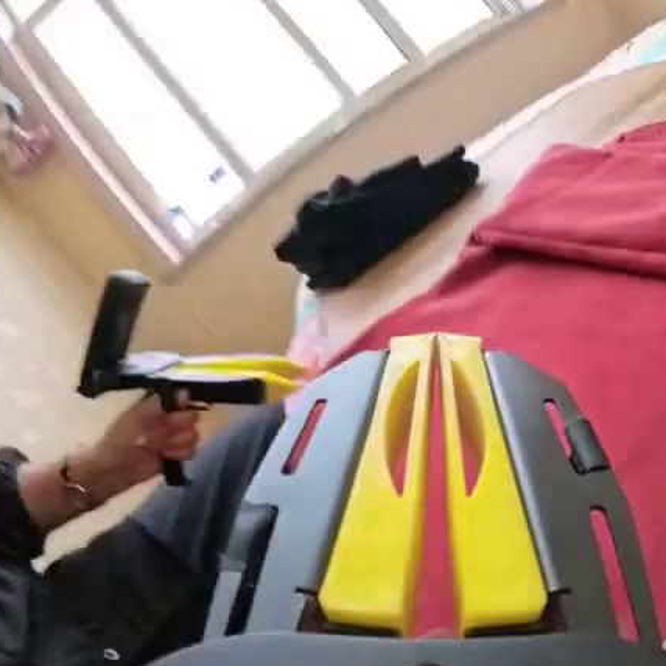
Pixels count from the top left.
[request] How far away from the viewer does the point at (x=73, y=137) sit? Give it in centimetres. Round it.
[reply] 143 centimetres from the camera.
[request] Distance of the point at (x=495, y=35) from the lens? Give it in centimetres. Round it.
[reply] It's about 133 centimetres away.
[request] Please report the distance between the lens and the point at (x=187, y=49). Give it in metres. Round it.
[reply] It's about 1.49 metres away.
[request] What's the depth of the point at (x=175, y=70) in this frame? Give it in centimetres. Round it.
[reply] I'd estimate 150 centimetres.
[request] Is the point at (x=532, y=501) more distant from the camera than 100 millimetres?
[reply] no
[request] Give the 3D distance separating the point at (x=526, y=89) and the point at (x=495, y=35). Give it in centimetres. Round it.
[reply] Just about 24 centimetres.
